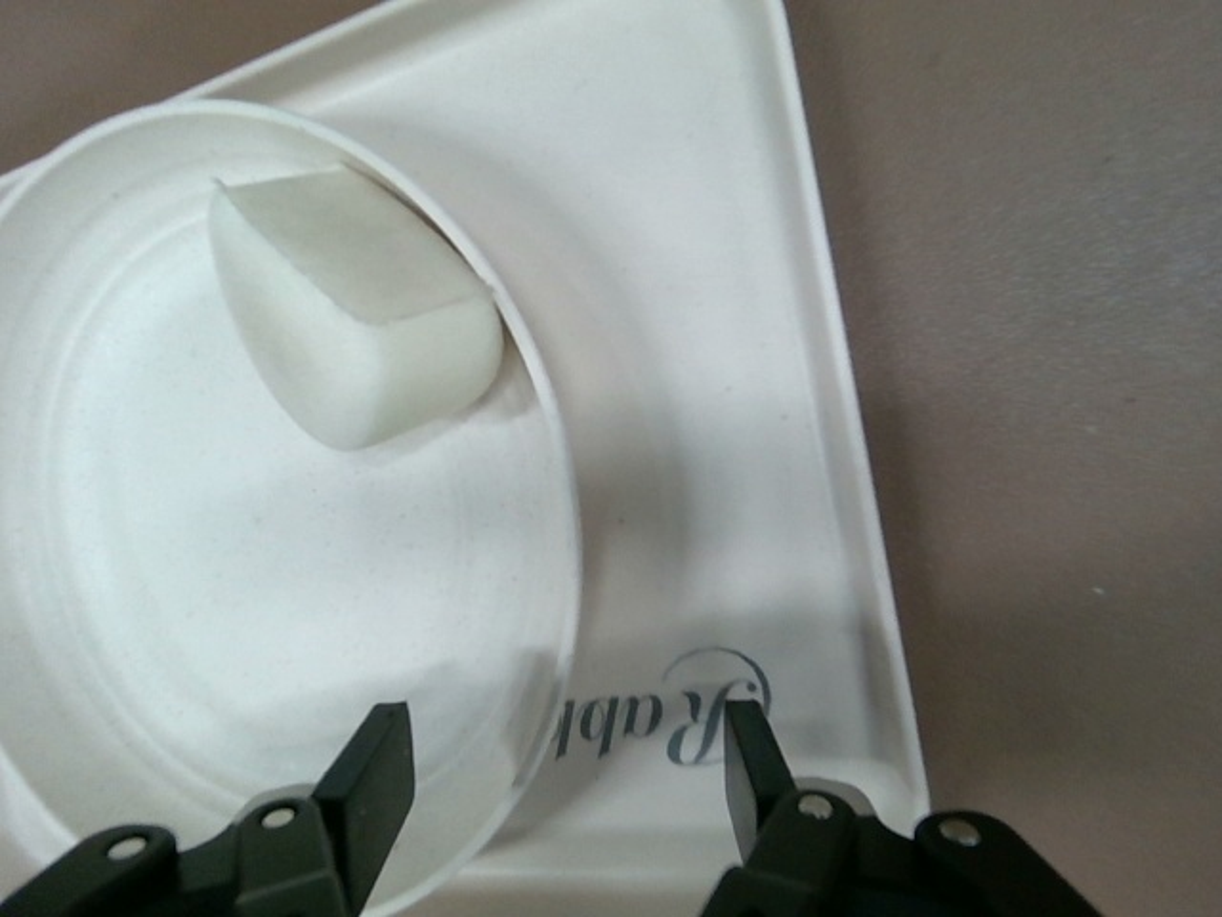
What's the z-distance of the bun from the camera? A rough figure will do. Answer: 0.14 m
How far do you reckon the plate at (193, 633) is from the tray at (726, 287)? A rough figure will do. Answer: 0.18 m
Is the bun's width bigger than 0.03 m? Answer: yes
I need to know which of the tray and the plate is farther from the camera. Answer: the plate
